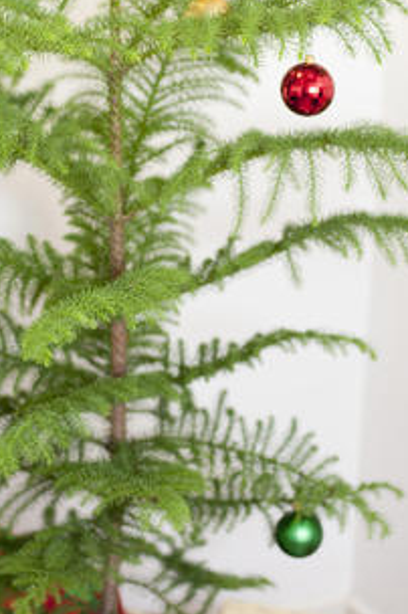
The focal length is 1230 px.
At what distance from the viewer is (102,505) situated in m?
1.67

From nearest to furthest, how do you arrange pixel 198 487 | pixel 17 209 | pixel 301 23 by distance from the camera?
pixel 301 23
pixel 198 487
pixel 17 209

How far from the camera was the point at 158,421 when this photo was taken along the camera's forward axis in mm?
1966

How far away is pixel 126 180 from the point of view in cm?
163

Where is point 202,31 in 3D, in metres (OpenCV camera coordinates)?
(0.00, -0.32, 1.39)

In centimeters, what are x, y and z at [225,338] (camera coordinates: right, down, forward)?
(4, 6, 236)

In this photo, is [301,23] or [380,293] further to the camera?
[380,293]

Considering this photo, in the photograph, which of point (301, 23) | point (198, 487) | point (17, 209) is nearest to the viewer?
point (301, 23)

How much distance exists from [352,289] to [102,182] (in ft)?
3.16

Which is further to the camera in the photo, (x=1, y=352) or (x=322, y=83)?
(x=1, y=352)

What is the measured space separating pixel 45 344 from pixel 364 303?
48.5 inches

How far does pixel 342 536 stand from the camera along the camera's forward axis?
2.59 meters

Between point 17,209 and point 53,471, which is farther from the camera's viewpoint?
point 17,209

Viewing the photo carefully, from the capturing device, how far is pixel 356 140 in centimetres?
155

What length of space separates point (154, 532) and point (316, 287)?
862 mm

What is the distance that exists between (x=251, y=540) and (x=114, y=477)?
0.86 m

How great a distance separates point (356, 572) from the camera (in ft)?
8.60

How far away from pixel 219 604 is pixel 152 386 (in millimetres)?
792

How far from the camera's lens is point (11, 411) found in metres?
1.81

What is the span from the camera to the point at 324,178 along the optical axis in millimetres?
2304

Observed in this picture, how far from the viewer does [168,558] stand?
1.88 m

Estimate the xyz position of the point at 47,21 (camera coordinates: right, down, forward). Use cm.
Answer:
(-19, -35, 146)

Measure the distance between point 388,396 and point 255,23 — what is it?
124 cm
